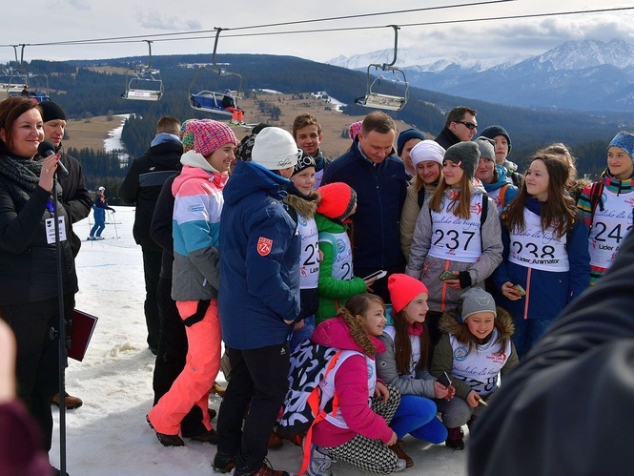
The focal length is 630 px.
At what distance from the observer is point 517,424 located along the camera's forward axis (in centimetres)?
52

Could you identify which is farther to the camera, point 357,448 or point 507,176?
point 507,176

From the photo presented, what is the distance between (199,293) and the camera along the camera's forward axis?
3636 mm

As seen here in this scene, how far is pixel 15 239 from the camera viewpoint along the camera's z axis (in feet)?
9.11

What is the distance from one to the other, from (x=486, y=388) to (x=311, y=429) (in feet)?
3.95

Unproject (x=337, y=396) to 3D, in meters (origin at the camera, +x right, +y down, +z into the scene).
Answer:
(0.11, 0.86, 3.41)

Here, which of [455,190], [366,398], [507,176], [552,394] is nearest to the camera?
[552,394]

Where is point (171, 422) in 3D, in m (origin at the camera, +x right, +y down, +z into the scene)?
(-0.87, 1.09, 3.71)

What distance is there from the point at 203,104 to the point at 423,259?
406 inches

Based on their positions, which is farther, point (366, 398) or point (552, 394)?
point (366, 398)

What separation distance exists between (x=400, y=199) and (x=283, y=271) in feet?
4.51

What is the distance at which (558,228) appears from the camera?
4.11 metres

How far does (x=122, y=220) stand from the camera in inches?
893

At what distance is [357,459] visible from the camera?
348cm

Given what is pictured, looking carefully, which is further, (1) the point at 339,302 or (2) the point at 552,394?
(1) the point at 339,302

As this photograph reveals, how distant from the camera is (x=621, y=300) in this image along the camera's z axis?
0.54 metres

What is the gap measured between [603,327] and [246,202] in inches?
108

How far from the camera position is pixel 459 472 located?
361cm

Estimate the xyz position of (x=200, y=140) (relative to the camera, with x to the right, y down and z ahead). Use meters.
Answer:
(-0.70, -0.58, 3.74)

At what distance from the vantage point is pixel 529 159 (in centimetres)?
449

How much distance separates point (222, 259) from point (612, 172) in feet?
9.39

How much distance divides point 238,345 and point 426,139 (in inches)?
87.6

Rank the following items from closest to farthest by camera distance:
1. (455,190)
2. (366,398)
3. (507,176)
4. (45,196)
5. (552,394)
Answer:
(552,394)
(45,196)
(366,398)
(455,190)
(507,176)
